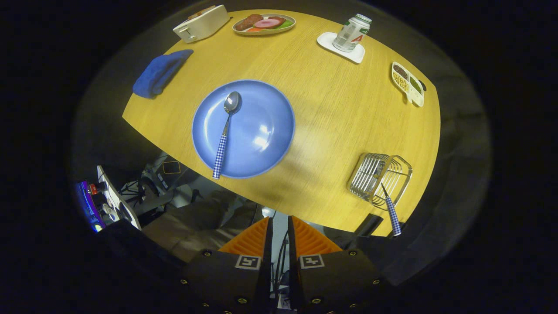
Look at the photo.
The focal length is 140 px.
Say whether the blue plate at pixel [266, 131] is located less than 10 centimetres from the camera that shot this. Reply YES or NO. NO
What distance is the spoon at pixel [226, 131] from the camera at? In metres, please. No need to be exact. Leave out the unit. 0.25
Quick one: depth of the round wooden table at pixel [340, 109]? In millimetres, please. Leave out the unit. 262
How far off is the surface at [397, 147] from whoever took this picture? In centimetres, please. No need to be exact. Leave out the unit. 28
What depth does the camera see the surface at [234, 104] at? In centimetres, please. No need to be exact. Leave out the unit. 24
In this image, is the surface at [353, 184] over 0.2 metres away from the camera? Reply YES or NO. YES
